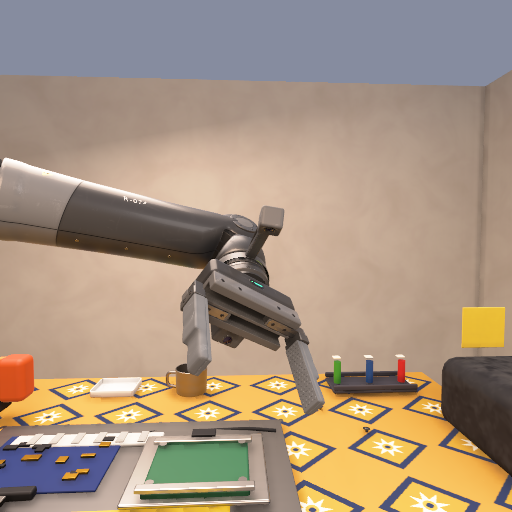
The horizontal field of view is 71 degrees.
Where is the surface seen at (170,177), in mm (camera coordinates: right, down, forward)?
(-629, -577, 2647)

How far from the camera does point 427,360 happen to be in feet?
9.234

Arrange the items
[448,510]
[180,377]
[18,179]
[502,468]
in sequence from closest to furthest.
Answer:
1. [18,179]
2. [448,510]
3. [502,468]
4. [180,377]

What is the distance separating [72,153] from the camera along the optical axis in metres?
2.603

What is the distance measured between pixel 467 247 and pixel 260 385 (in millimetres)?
2239

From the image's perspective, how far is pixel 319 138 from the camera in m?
2.691

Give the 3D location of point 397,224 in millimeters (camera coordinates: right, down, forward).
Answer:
(1082, -241, 2752)

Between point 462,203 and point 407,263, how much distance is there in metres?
0.627

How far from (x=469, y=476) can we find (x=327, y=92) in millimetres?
2528

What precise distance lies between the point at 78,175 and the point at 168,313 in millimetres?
1198

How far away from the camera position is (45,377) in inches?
105.00

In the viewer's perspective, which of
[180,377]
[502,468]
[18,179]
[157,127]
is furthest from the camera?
[157,127]

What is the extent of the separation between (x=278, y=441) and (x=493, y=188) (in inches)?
102.26

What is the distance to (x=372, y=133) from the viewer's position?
106.67 inches

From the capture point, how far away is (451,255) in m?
2.785

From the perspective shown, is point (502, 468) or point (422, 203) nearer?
point (502, 468)

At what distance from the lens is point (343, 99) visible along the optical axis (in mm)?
2686

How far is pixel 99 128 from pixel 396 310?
8.529ft

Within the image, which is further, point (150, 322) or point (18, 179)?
point (150, 322)

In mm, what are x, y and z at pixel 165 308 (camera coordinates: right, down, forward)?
(-676, 392, 2689)

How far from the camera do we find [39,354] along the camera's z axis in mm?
2657

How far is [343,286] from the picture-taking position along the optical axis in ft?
9.030

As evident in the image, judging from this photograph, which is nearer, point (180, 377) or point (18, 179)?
point (18, 179)
